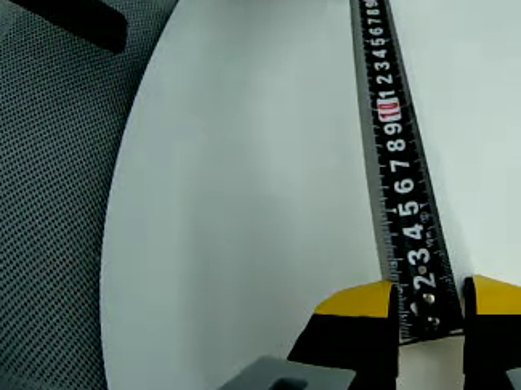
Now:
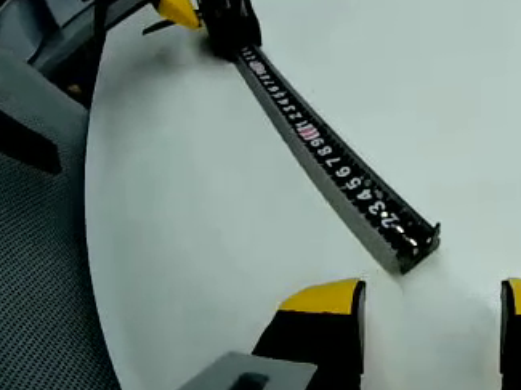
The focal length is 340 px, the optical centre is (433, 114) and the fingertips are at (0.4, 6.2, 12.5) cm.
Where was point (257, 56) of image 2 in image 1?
out of view
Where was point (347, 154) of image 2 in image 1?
[418, 162]
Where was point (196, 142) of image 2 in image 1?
[272, 65]
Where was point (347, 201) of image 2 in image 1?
[383, 208]
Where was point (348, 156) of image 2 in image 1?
[418, 164]
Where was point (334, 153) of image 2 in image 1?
[405, 154]
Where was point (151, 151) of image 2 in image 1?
[227, 56]
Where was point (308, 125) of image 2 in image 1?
[393, 99]
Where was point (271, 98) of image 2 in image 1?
[365, 45]
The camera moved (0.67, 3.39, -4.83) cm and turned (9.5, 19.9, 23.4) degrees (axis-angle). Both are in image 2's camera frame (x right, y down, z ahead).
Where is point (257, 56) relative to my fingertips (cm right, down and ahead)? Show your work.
Match in image 1: out of view, so can't triangulate
Depth by eye ≈ 26.2 cm
Right of the camera ≈ -15.2 cm
Down from the camera ≈ -4.9 cm
Offset = (right, down, depth) − fingertips = (-15.2, -4.9, 26.2) − (0.4, 6.2, 12.5) = (-15.6, -11.1, 13.7) cm
Between the fingers? no
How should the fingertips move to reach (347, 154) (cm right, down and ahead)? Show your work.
Match in image 1: (418, 162)
Lens distortion: small
Without the rotation = (418, 162) rotated by (-9.5, -19.9, -23.4) degrees = (329, 254)
Parallax in y = 254 − 154 = 100 px
Pixels from centre = 254 − 114 = 140 px
Depth = (focal length × move down − pixels from centre × move ahead) ÷ parallax = (340 × 3.39 − 140 × (-4.83)) ÷ 100 = (1152.6 − (-676.2)) ÷ 100 = 1828.8 ÷ 100 = 18.3 cm
Right of the camera ≈ -4.8 cm
Down from the camera ≈ 2.3 cm
Offset = (right, down, depth) − fingertips = (-4.8, 2.3, 18.3) − (0.4, 6.2, 12.5) = (-5.2, -3.9, 5.8) cm
Between the fingers? no
